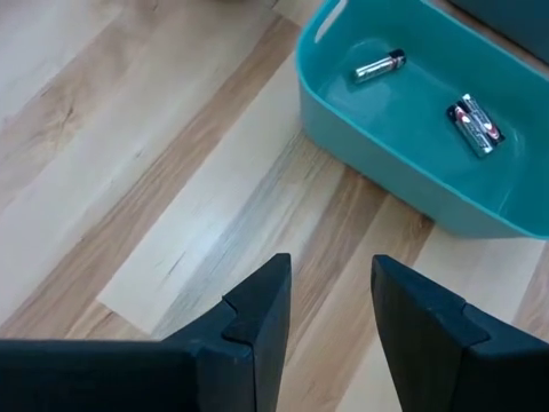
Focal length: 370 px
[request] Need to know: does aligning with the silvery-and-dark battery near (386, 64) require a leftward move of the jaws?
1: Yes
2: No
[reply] 2
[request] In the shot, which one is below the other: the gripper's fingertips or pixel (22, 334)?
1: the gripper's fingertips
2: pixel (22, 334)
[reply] 2
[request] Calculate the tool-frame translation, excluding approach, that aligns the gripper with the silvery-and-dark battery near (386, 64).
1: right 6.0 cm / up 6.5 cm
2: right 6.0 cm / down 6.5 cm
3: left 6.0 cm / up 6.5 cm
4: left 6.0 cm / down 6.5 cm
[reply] 1
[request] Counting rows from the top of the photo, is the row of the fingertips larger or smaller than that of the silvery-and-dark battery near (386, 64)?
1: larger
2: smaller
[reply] 1
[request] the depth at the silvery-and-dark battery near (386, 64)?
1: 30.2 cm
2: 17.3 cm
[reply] 1
